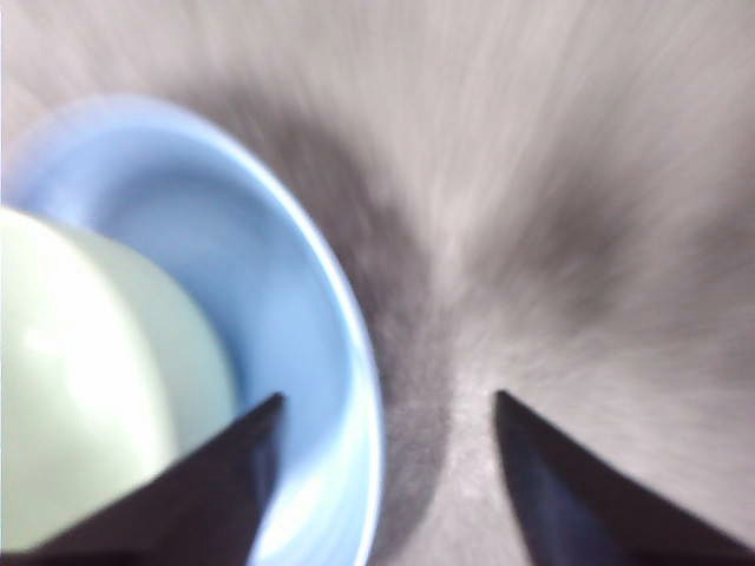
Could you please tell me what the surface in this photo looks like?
It is a greyish-brown surface with darker blurry patches.
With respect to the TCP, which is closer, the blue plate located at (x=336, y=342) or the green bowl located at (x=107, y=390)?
The blue plate
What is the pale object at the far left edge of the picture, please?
It looks like a pale green bowl or cup.
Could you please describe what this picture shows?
A blurry close-up shows a pale green, rounded dish in or over a blue dish on a greyish surface, with two dark gripper fingers at the bottom edge.
